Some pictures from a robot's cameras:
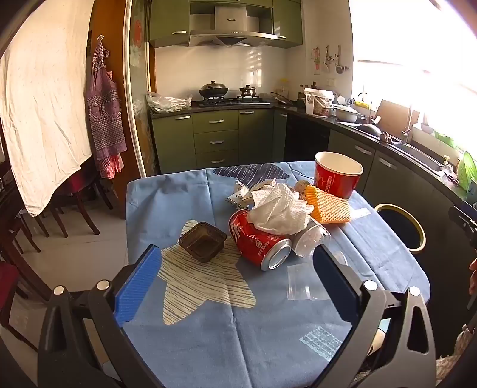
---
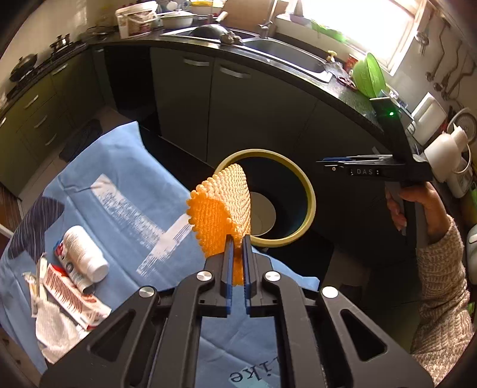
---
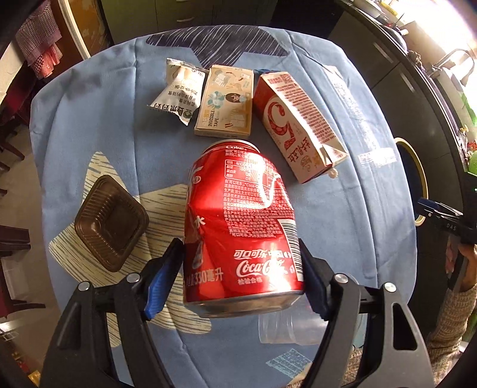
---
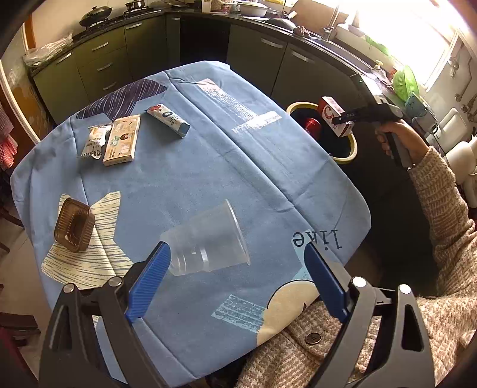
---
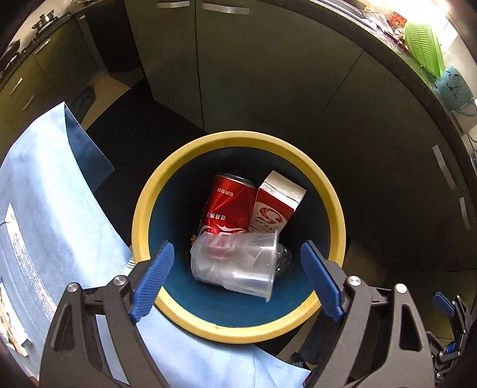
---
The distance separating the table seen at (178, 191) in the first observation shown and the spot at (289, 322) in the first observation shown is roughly 413 mm.
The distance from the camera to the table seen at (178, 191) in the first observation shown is 490 mm.
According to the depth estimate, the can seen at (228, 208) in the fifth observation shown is 231 mm from the camera.
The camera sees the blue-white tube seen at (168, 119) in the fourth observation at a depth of 281 mm.
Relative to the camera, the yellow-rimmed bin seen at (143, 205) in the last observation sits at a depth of 171 mm.
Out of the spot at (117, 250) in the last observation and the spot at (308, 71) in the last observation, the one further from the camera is the spot at (308, 71) in the last observation.
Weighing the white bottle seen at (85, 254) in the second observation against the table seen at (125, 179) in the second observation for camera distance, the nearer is the white bottle.
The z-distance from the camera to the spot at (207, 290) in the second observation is 70 mm.
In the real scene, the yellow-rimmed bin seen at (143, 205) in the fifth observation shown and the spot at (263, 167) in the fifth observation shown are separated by 154 mm, point to point.
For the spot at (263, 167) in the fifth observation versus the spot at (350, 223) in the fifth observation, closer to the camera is the spot at (263, 167) in the fifth observation.
